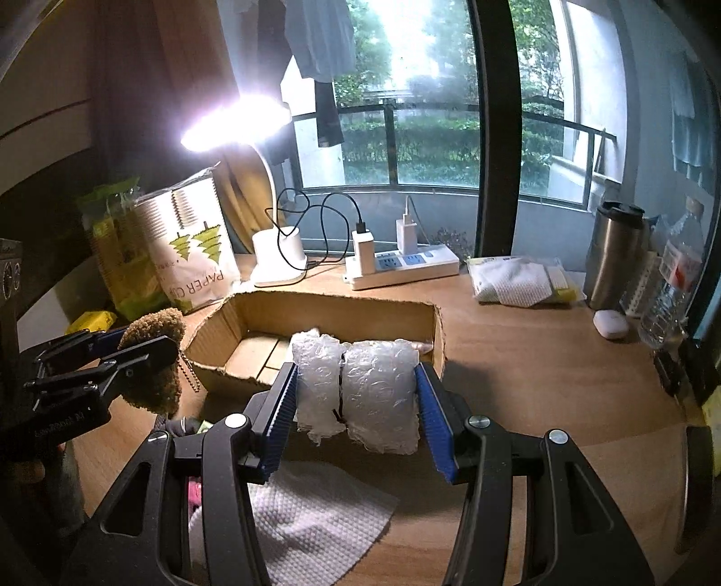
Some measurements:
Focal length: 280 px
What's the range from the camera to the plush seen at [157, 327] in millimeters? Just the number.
148
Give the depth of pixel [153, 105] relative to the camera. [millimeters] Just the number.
332
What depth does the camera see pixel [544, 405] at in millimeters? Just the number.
225
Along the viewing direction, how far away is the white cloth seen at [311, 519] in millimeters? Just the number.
167
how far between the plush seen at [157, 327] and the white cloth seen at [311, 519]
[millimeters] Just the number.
186
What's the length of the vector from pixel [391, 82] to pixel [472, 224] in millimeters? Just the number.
353
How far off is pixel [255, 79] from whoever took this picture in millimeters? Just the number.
408
